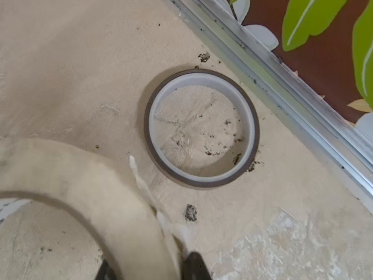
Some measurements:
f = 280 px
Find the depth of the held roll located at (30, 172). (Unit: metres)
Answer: 0.085 metres
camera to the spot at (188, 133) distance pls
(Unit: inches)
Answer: 9.3 inches
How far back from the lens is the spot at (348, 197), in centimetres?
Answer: 24.5 centimetres
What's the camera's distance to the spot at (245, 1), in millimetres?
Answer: 307 millimetres
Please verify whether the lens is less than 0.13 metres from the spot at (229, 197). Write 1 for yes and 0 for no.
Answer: 0
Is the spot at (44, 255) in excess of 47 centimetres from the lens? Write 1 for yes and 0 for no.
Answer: 0
